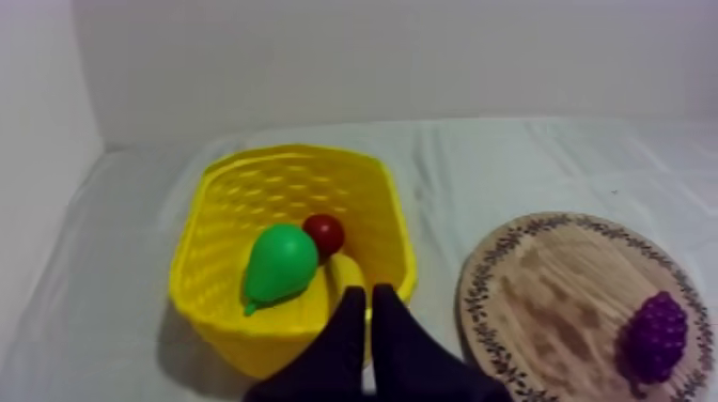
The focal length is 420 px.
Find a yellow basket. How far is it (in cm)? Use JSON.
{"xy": [275, 184], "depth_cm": 45.4}
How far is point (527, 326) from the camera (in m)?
0.36
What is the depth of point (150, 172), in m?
0.61
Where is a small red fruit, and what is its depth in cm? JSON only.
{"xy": [323, 228], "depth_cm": 43.0}
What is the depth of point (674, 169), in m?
0.56
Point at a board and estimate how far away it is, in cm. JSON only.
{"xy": [564, 271], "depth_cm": 41.2}
